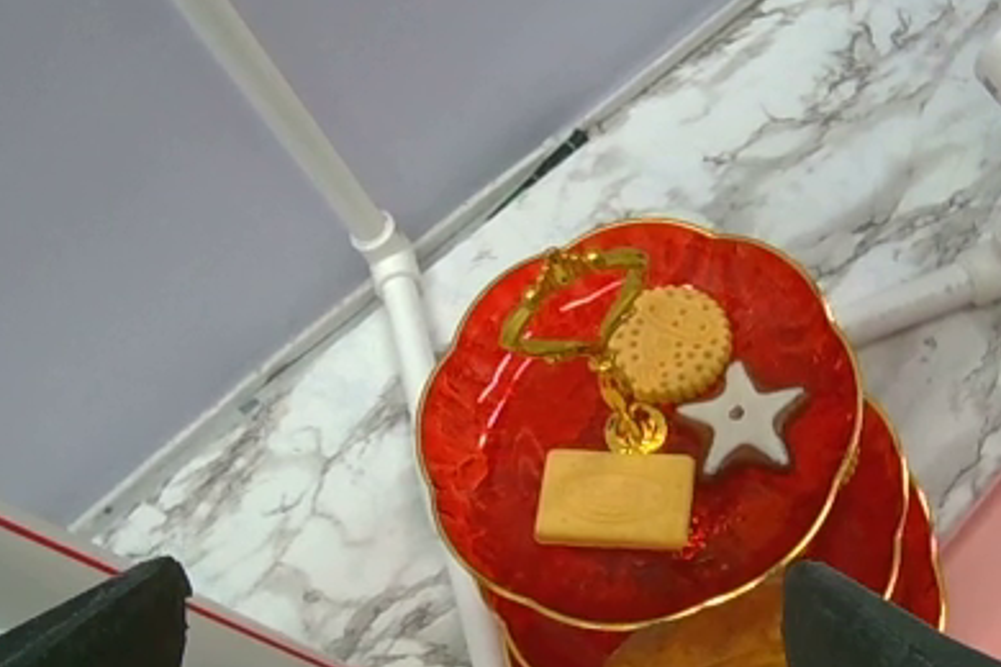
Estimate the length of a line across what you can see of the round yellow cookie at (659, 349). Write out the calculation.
Physical size ≈ 4.4 cm
Edges: (623, 373), (722, 309)
Size in pixels = √((722 - 623)² + (373 - 309)²) = 118 px
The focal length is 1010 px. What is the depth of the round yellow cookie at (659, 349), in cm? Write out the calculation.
Distance from the camera = focal length · physical size / size in pixels = 1010 · 4.4 / 118 = 37.7 cm
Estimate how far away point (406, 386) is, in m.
0.677
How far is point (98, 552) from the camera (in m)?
0.233
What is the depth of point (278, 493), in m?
0.698
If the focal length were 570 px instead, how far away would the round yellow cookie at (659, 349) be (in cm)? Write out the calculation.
Distance from the camera = focal length · physical size / size in pixels = 570 · 4.4 / 118 = 21.3 cm
